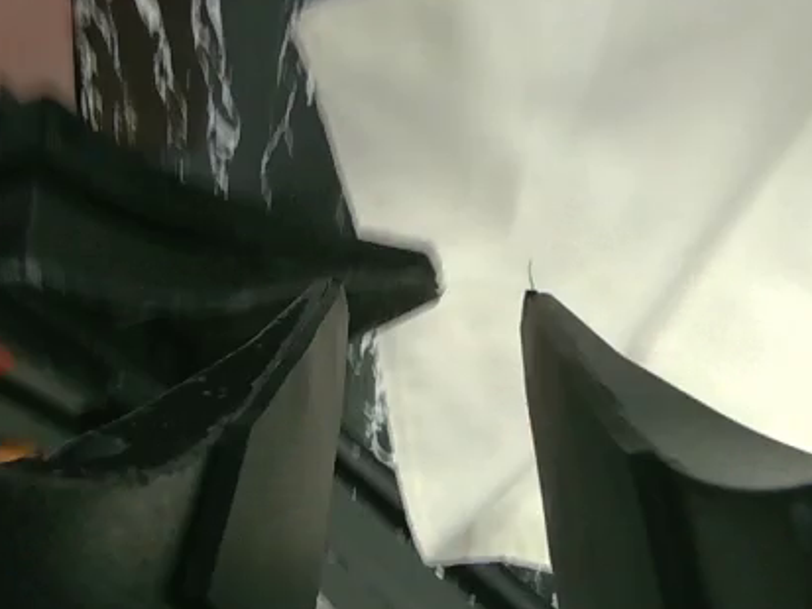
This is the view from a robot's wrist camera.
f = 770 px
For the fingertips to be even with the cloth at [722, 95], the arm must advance 2.9 inches.
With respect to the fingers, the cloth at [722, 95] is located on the right.
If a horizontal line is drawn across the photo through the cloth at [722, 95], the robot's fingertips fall below it.
